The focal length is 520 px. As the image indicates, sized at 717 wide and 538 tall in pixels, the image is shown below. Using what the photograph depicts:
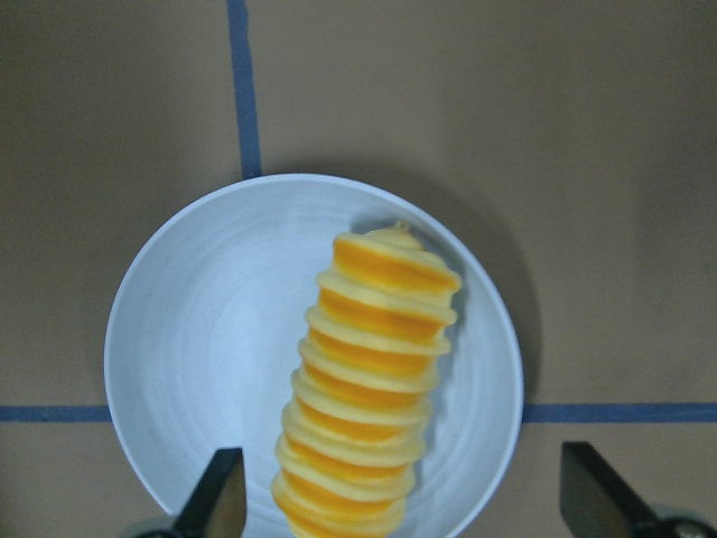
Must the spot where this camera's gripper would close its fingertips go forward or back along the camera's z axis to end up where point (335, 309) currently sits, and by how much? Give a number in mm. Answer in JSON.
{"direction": "forward", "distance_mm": 61}

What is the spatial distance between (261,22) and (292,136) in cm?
5.4

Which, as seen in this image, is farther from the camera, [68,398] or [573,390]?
[68,398]

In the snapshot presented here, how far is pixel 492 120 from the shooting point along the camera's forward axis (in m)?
0.236

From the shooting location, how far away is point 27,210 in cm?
28.1

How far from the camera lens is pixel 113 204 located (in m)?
0.273

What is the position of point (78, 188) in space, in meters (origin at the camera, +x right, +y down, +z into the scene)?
(-0.149, -0.042, 0.274)

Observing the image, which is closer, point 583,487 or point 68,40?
point 583,487

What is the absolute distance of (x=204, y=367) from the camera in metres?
0.277

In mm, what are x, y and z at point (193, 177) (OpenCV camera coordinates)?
(-85, -46, 264)

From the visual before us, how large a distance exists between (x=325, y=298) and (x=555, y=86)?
13.7 centimetres

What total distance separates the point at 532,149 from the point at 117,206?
0.210 m

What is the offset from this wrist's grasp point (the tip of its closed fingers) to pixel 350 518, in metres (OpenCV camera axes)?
(-0.017, 0.054, 0.072)

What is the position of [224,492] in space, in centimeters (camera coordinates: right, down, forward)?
(-3.3, 5.4, 12.5)

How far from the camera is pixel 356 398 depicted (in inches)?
8.70

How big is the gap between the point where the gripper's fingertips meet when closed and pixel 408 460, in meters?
0.076

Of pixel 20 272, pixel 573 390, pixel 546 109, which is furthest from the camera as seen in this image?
pixel 20 272

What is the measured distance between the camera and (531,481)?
0.872ft

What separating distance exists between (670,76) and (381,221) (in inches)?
5.45

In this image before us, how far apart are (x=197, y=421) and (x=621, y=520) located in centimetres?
22.4

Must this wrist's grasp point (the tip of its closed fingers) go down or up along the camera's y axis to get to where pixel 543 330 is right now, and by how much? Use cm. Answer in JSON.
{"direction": "up", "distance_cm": 2.8}

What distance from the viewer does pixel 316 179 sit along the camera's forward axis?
230 mm

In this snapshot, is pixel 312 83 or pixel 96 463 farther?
pixel 96 463

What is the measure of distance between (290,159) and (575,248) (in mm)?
141

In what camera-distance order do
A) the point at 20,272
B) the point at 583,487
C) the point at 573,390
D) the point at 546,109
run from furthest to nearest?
1. the point at 20,272
2. the point at 573,390
3. the point at 546,109
4. the point at 583,487

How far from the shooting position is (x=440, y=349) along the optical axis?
0.749ft

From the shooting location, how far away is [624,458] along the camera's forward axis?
0.255 meters
